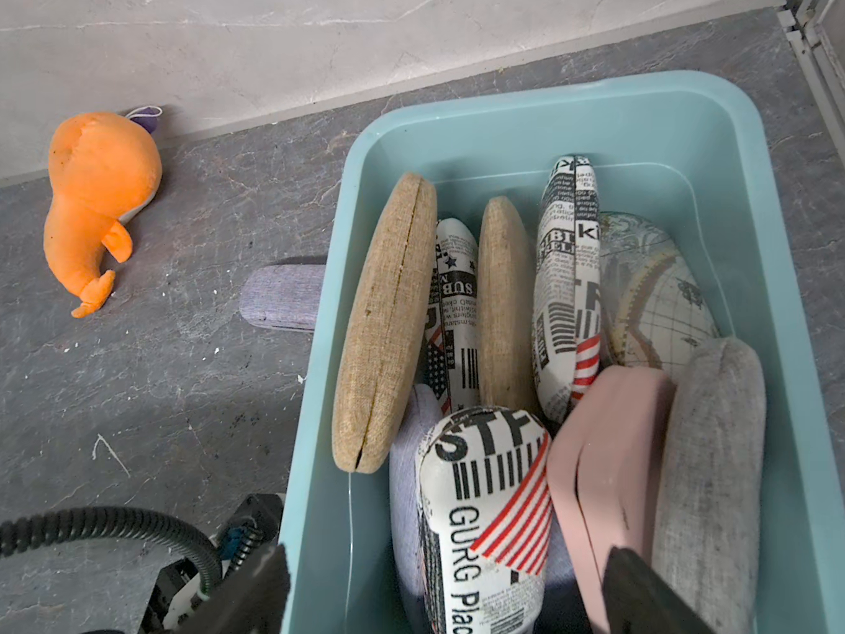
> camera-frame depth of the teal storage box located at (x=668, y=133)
I'd say 24.6cm.
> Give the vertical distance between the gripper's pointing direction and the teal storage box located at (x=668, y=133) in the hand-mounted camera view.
Go 7.3cm up.
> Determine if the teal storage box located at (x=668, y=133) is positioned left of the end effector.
no
